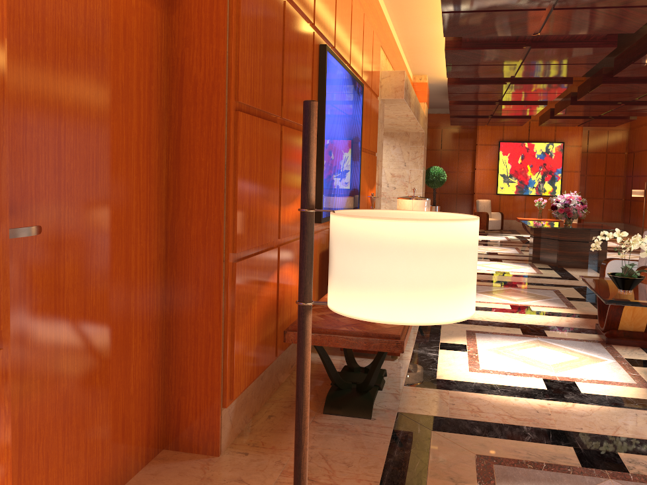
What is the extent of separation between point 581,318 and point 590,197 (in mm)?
15430

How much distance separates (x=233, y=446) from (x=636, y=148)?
19.6 m

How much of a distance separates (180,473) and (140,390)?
46 centimetres

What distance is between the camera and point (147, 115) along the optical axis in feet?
9.40

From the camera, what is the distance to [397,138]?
49.0ft

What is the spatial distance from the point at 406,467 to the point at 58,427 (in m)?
1.73

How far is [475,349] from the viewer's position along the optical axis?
530 centimetres

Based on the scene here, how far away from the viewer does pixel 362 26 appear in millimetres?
6640

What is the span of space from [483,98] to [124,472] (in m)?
11.2

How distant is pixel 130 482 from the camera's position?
291 centimetres

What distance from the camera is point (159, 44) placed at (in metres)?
2.94

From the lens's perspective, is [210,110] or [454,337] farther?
[454,337]

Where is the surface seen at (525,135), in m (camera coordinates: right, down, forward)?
(6.50, -3.43, 18.67)

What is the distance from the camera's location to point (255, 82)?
3268mm

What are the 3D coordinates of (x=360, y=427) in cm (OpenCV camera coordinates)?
(22, 112, 360)

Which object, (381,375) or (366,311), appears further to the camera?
(381,375)

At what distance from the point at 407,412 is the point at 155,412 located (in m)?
1.61

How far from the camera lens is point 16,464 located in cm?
214

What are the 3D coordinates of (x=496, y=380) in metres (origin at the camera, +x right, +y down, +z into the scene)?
(1.32, 1.05, 4.51)

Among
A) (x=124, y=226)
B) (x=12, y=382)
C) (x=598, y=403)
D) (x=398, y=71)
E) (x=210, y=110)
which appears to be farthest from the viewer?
(x=398, y=71)

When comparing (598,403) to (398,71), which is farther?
(398,71)

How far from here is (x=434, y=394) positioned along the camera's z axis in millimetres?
4184

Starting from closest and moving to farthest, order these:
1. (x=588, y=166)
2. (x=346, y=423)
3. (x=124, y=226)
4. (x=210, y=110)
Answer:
(x=124, y=226) < (x=210, y=110) < (x=346, y=423) < (x=588, y=166)
